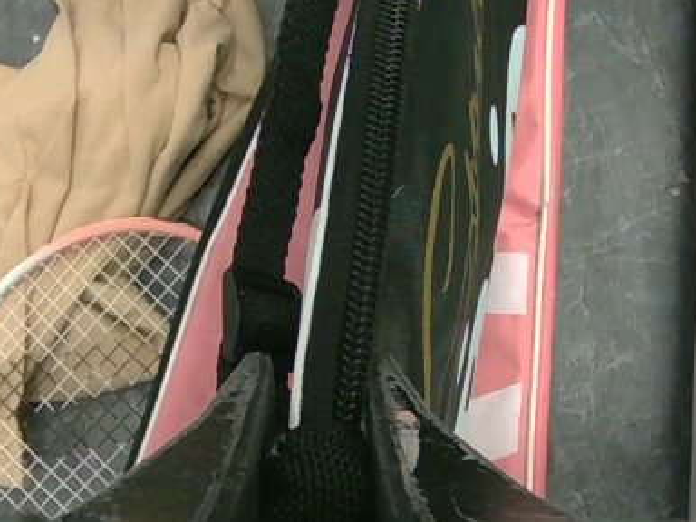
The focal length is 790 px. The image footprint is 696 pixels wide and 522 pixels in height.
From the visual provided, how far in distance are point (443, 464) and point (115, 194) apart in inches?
13.37

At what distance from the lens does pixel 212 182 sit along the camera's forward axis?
431 mm

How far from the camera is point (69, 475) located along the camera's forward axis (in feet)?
1.30

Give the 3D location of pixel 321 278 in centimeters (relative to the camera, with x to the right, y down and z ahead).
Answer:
(-0.4, 0.3, 13.0)

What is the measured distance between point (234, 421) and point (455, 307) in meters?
0.09

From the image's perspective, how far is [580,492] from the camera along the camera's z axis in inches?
14.15

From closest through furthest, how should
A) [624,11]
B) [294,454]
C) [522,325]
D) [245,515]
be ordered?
[245,515], [294,454], [522,325], [624,11]

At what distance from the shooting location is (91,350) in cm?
39.8

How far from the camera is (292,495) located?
11.0 centimetres

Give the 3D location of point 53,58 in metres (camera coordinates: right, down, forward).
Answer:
(-0.160, -0.109, 0.421)

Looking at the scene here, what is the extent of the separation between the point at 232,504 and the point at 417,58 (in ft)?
0.34

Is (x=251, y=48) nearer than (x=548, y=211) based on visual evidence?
No

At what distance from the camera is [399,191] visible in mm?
143

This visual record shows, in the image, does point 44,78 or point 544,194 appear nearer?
point 544,194

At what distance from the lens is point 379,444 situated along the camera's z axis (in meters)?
0.10

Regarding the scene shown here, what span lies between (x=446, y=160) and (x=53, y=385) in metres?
0.30

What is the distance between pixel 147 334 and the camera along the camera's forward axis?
1.312ft

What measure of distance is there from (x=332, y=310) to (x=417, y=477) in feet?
0.15

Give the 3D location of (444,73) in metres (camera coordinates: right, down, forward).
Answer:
(0.021, -0.041, 0.174)

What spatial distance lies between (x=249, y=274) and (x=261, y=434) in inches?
1.80

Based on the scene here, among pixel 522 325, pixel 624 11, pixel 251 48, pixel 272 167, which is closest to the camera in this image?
pixel 272 167

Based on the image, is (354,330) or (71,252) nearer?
(354,330)

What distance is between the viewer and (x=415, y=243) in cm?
15.3
